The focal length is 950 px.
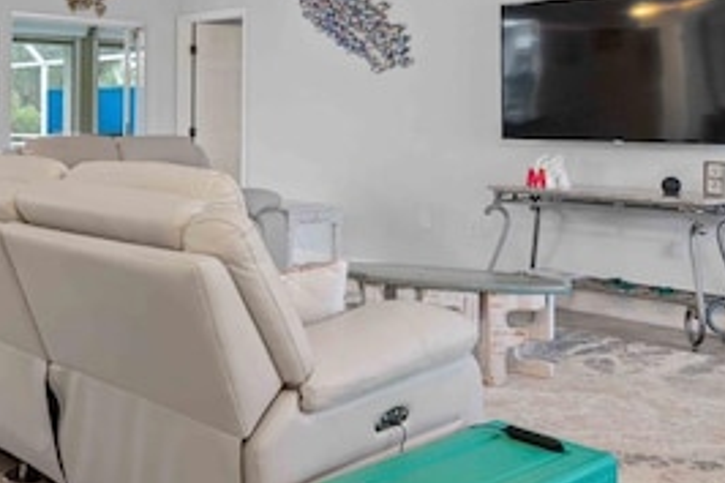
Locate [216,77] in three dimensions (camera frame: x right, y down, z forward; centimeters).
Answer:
(-134, -150, 856)

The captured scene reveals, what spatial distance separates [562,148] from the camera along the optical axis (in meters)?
6.25

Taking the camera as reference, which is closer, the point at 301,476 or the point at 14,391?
the point at 301,476

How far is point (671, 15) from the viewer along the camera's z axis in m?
5.50

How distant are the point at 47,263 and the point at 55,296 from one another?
10 centimetres

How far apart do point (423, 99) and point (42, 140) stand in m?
2.80

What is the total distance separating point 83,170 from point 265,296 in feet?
2.75

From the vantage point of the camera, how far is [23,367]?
9.36 feet

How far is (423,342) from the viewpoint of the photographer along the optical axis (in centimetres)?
261

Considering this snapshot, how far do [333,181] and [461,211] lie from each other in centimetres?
117

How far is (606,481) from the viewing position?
248cm

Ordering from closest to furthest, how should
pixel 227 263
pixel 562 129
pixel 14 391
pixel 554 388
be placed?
pixel 227 263, pixel 14 391, pixel 554 388, pixel 562 129

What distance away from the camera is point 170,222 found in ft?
7.13

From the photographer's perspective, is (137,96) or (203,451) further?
(137,96)

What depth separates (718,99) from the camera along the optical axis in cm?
541

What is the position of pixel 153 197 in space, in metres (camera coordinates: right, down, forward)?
(-0.51, -0.10, 2.28)

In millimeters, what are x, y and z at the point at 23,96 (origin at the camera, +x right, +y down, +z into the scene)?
(-3261, -1376, 8714)

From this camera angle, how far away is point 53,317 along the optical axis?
2.57m

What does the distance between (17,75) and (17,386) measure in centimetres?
644

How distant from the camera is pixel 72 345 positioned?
2.58 m

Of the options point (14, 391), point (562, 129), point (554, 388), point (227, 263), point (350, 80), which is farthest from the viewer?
point (350, 80)

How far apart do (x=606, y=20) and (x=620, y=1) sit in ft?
0.43

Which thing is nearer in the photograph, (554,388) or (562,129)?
(554,388)
